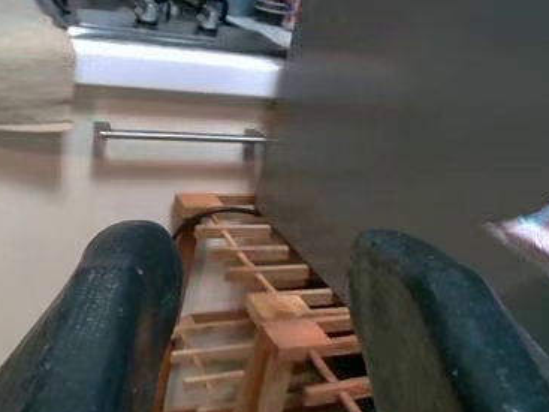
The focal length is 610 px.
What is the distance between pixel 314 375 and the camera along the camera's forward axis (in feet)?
1.67

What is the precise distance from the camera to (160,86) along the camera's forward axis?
621 millimetres

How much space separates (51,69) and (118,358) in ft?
1.80

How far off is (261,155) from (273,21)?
0.37 meters

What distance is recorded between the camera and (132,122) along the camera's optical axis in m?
0.64

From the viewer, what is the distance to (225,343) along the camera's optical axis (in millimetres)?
824

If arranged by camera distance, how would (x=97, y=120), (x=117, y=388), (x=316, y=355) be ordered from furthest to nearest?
(x=97, y=120), (x=316, y=355), (x=117, y=388)

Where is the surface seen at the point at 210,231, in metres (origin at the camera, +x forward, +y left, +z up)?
(0.664, 0.072, -0.028)

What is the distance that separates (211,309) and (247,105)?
0.28 meters

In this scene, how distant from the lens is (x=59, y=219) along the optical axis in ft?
2.16

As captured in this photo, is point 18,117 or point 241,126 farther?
point 241,126

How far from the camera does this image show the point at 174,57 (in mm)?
622

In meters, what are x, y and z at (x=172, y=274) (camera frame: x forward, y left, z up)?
(0.092, 0.016, -0.011)

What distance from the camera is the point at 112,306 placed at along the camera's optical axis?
0.224 ft

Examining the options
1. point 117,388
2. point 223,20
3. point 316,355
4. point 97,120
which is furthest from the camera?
point 223,20

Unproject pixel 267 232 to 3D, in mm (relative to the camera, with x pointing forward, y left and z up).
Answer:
(681, 10, -30)

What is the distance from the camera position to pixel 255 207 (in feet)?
2.38

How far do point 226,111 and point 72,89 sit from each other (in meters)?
0.18

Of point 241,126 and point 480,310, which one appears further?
point 241,126

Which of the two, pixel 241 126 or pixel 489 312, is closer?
pixel 489 312

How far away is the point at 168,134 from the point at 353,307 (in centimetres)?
56.8

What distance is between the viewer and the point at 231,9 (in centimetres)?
101.1

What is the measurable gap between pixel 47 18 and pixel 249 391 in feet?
1.48
